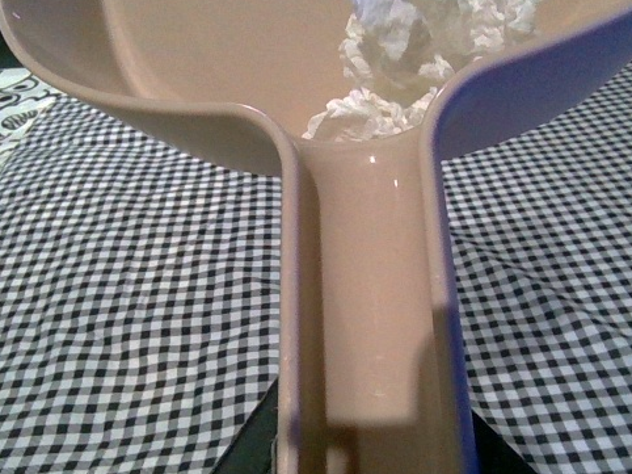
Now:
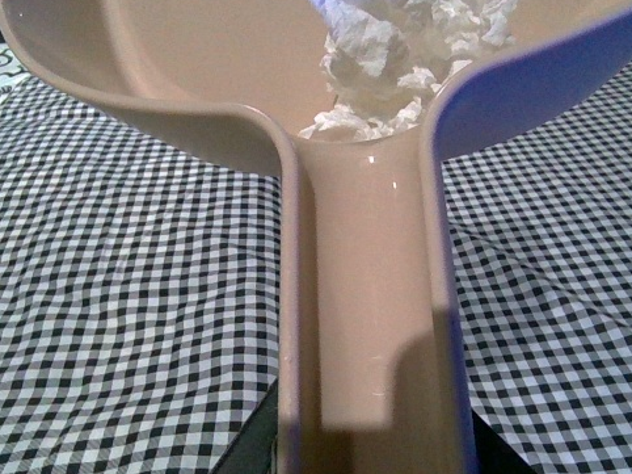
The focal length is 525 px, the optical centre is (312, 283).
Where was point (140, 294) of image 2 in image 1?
[163, 333]
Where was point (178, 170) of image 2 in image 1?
[200, 198]
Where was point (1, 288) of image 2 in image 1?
[24, 326]
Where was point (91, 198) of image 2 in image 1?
[113, 230]
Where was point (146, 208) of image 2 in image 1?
[168, 239]
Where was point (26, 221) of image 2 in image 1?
[49, 255]
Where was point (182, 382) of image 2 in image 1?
[205, 430]
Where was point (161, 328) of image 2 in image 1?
[184, 370]
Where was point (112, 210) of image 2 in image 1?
[133, 243]
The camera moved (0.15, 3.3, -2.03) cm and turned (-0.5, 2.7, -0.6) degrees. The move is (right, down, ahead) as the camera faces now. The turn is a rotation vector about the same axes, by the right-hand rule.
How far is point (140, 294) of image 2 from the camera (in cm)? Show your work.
Same point in image 1: (163, 333)
Lens distortion: small
Corrected for the turn = (163, 333) rotated by (0.5, -2.7, 0.6) degrees = (136, 327)
Shift in y = 327 - 294 = 33 px
Pixels from centre = 327 - 283 = 44 px
Depth = (focal length * move down - pixels from centre * move ahead) / shift = (525 * 3.3 - 44 * (-2.03)) / 33 = (1732.5 - (-89.32)) / 33 = 1821.82 / 33 = 55.2 cm
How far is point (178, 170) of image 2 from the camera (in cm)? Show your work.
Same point in image 1: (200, 198)
Lens distortion: small
Corrected for the turn = (200, 198) rotated by (0.5, -2.7, 0.6) degrees = (175, 191)
Shift in y = 191 - 170 = 21 px
Pixels from centre = 191 - 283 = -92 px
Depth = (focal length * move down - pixels from centre * move ahead) / shift = (525 * 3.3 - (-92) * (-2.03)) / 21 = (1732.5 - 186.76) / 21 = 1545.74 / 21 = 73.6 cm
